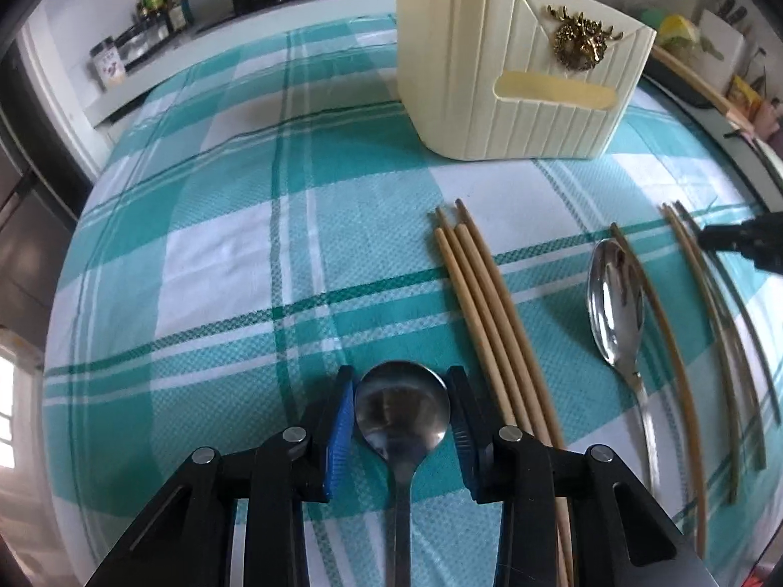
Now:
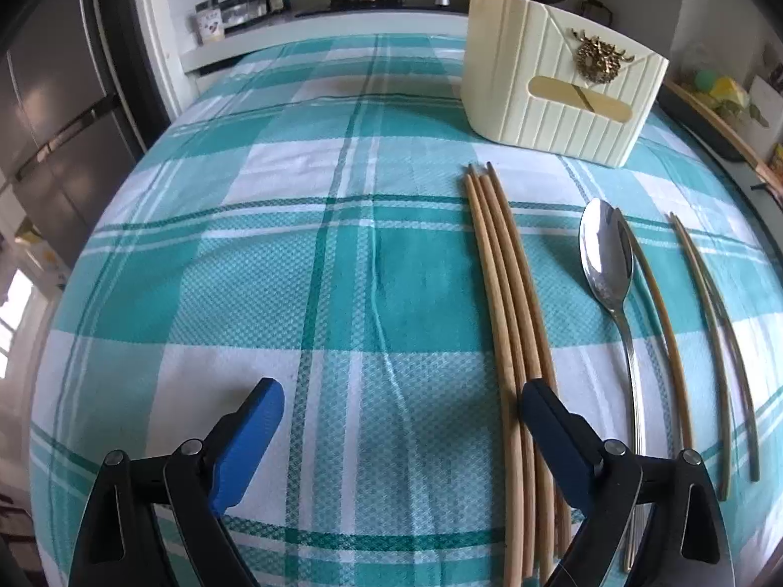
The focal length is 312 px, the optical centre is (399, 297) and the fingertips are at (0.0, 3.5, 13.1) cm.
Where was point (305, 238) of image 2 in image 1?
[265, 378]
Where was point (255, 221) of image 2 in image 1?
[200, 359]
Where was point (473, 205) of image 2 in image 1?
[454, 277]
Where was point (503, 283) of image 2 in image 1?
[511, 386]
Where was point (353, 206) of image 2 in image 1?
[307, 319]
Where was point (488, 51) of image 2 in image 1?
[437, 45]
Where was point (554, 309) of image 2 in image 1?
[568, 397]
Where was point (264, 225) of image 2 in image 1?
[211, 364]
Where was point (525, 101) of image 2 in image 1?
[492, 106]
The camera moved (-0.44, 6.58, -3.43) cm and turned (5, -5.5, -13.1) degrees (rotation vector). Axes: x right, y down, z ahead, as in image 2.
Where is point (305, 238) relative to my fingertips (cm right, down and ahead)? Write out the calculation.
In image 1: (265, 378)
Lens distortion: small
Corrected for the turn = (265, 378) rotated by (-5, 5.5, 13.1) degrees = (279, 375)
Disparity in y = 375 - 238 = 137 px
Pixels from centre = 375 - 297 = 78 px
Depth = (focal length × move down - pixels from centre × move ahead) / disparity = (312 × 6.58 - 78 × (-3.43)) / 137 = (2052.96 - (-267.54)) / 137 = 2320.5 / 137 = 16.9 cm
Right of the camera ≈ -5.3 cm
Down from the camera ≈ -3.3 cm
Offset = (right, down, depth) - fingertips = (-5.3, -3.3, 16.9) - (0.0, 3.5, 13.1) = (-5.3, -6.8, 3.8) cm
Between the fingers? no
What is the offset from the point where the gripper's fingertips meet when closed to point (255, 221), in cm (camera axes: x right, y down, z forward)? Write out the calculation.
In image 1: (200, 359)
Lens distortion: too large to triangulate
Estimated depth ≈ 16.9 cm
Right of the camera ≈ -8.6 cm
Down from the camera ≈ -4.6 cm
Offset = (right, down, depth) - fingertips = (-8.6, -4.6, 16.9) - (0.0, 3.5, 13.1) = (-8.6, -8.1, 3.8) cm
Between the fingers? no
